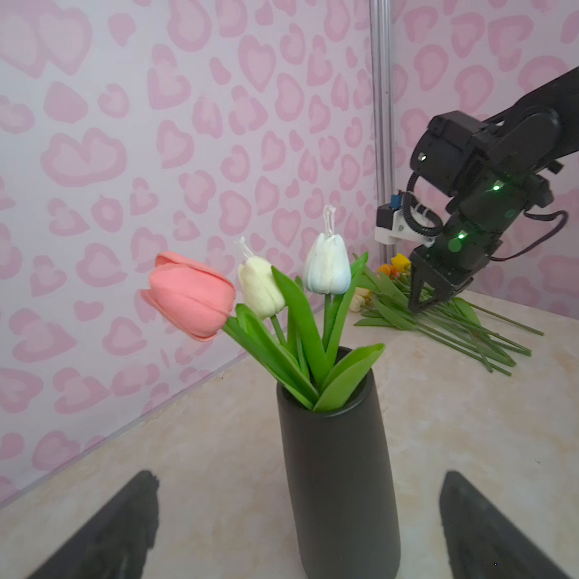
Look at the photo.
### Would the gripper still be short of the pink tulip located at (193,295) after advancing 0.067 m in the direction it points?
Yep

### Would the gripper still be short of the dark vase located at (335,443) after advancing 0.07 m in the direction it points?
Yep

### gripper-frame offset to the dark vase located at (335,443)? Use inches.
It's 1.1 in right, 3.5 in down and 3.7 in forward in the gripper's frame.

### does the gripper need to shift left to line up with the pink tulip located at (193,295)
Yep

